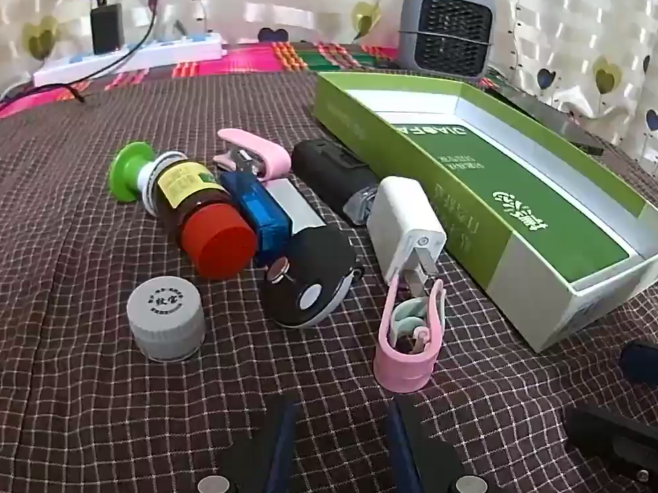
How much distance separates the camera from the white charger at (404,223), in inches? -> about 6.2 in
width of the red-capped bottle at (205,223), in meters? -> about 0.028 m
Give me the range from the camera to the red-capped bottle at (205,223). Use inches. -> about 5.9 in
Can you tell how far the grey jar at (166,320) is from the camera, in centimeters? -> about 12.7 cm
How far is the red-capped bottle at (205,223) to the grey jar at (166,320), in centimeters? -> about 4.4 cm
